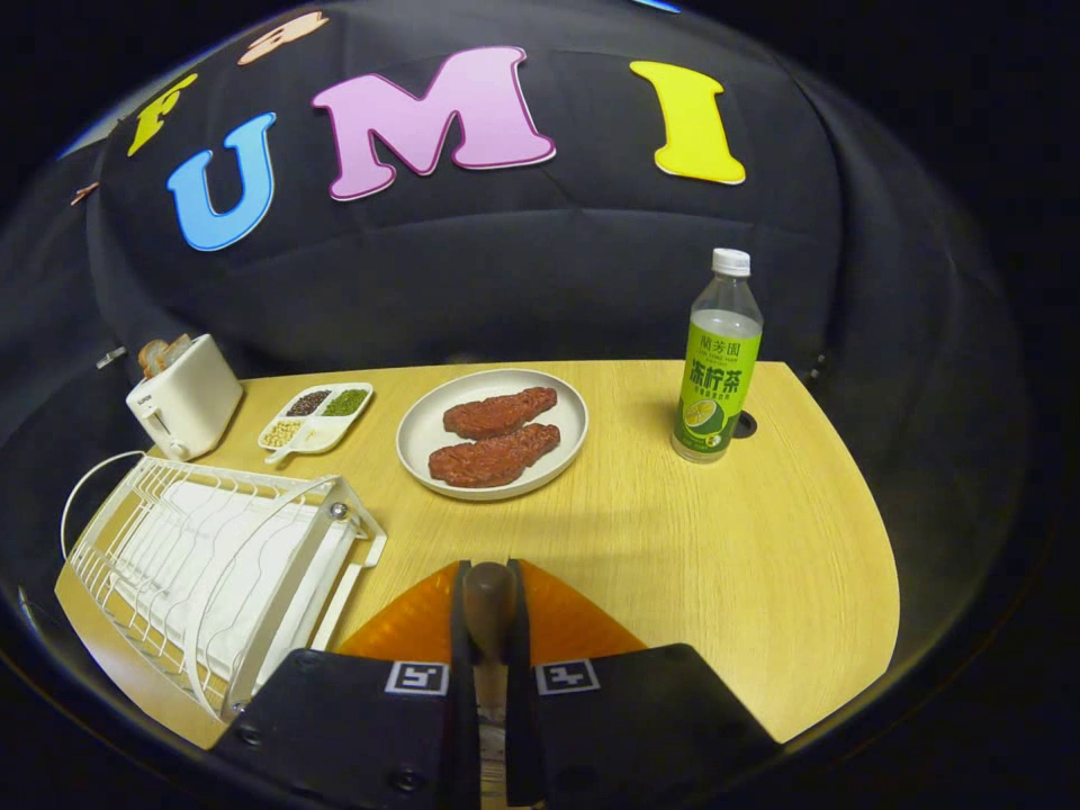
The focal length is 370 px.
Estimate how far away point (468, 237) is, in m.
0.463
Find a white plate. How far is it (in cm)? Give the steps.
Pixel: (422, 437)
Endpoints: (397, 434), (585, 434)
Size in the image = 585 - 397 = 188 px
Real size ≈ 19.2 cm
Depth = focal length · real size / size in the image = 370 · 19.2 / 188 = 37.8 cm
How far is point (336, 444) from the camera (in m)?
0.420
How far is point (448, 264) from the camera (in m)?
0.494
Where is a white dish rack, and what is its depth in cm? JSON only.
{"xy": [207, 558], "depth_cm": 28.3}
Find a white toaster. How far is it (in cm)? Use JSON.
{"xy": [182, 403], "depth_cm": 39.8}
